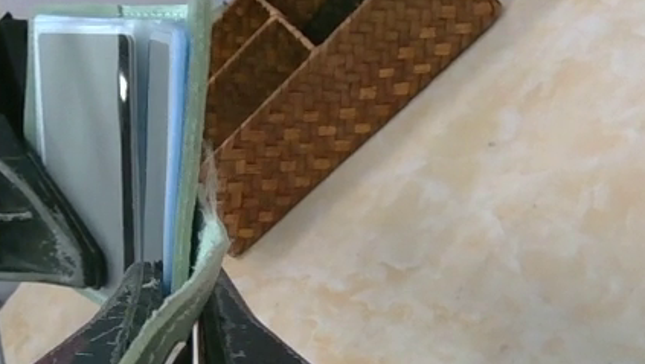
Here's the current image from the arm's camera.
Q: What is the distance between the camera and pixel x=563, y=25, in mm? Return JSON.
A: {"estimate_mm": 429}
Q: What distance separates pixel x=136, y=303 from pixel x=625, y=114, in mm? Return JSON.
A: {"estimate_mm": 315}
Q: How far into the scene is pixel x=136, y=303, counting from the camera, in mm? Return JSON.
A: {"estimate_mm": 109}
Q: depth from camera for pixel x=359, y=127
Use mm. Return JSON.
A: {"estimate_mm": 468}
Q: What's the depth to pixel x=508, y=335, in mm? Return JSON.
A: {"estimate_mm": 326}
Q: Pixel x=372, y=86 vs pixel x=456, y=224: is the first one nearer the camera? Return JSON.
A: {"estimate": false}
